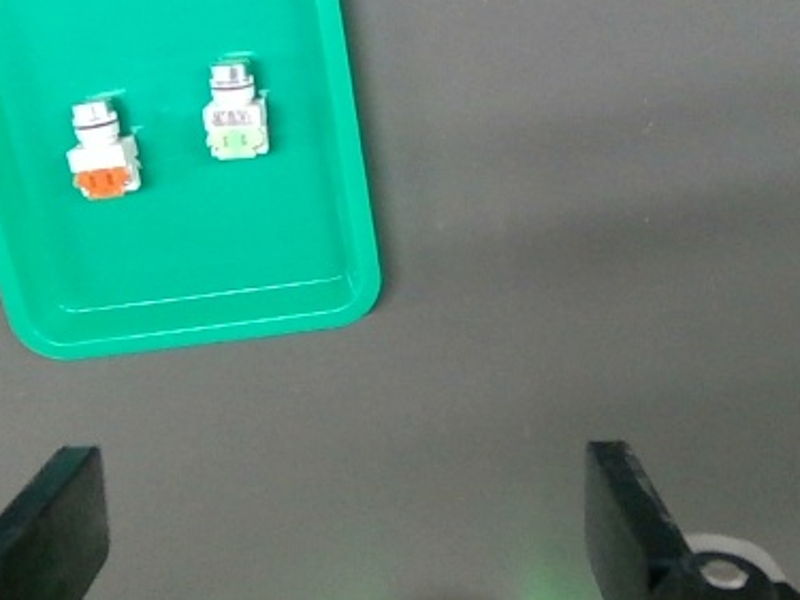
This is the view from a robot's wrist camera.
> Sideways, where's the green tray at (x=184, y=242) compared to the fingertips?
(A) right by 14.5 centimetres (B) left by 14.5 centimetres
(B) left by 14.5 centimetres
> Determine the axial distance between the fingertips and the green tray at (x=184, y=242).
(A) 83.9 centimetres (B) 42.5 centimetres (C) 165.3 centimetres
(B) 42.5 centimetres
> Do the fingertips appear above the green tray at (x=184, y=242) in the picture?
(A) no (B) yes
(A) no
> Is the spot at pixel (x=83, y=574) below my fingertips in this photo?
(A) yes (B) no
(A) yes
